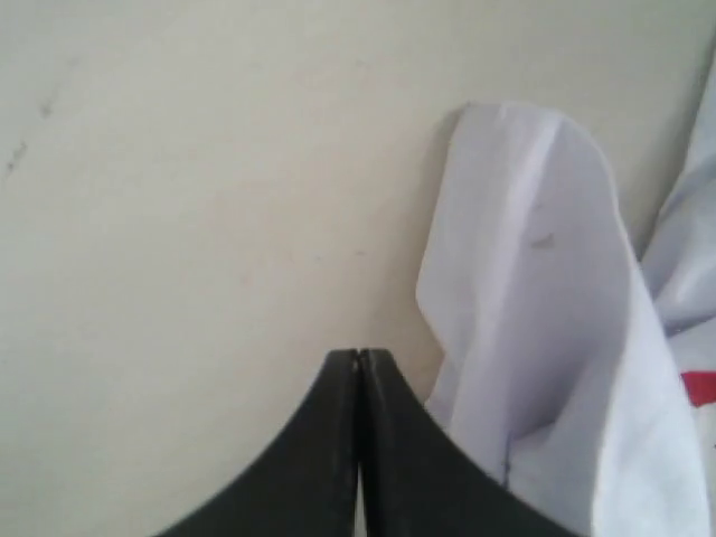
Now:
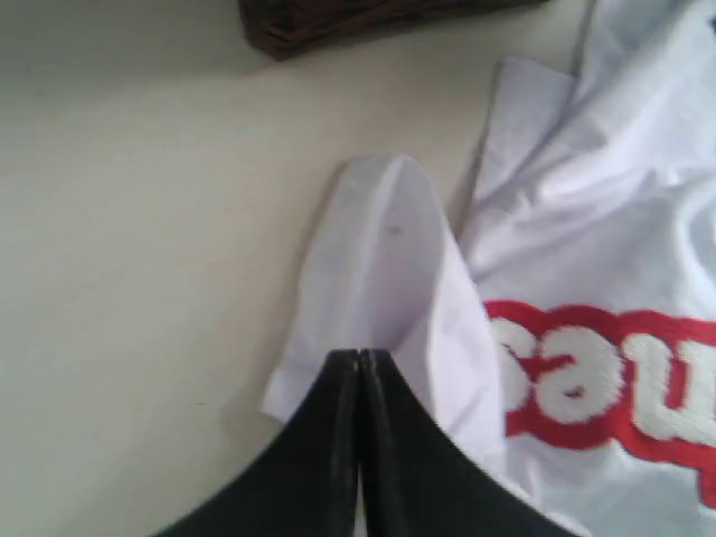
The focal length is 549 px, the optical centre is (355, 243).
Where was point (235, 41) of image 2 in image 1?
out of view
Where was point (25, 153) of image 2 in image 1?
out of view
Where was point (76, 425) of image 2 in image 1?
[224, 275]
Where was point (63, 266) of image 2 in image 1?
[188, 79]
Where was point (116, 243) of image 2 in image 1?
[250, 46]
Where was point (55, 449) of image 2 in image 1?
[203, 300]
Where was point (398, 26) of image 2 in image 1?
out of view
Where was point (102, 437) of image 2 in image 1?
[253, 291]
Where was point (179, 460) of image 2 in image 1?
[342, 322]
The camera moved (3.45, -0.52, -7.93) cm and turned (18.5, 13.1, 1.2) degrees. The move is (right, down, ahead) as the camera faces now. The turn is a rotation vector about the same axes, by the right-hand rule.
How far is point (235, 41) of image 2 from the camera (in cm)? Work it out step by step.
Match in image 1: out of view, so can't triangulate
Depth: about 34.4 cm
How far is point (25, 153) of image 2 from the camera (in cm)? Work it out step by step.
Match in image 1: out of view, so can't triangulate
Depth: about 30.7 cm
